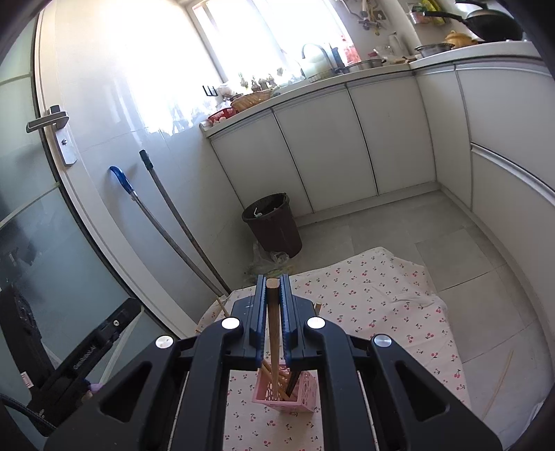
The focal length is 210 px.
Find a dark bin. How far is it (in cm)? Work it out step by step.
Location: (274, 229)
Edges: (254, 233), (294, 222)
Span in pixels = sqrt((294 - 254)**2 + (233 - 222)**2) = 41 px
Actual span ~ 21.6 cm
Distance from the camera = focal length * actual span / span in pixels = 210 * 21.6 / 41 = 110.6 cm
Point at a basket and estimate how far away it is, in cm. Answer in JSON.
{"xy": [251, 99], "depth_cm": 105.8}
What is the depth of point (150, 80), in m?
0.715
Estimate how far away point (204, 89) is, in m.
1.188
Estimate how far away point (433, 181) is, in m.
1.001
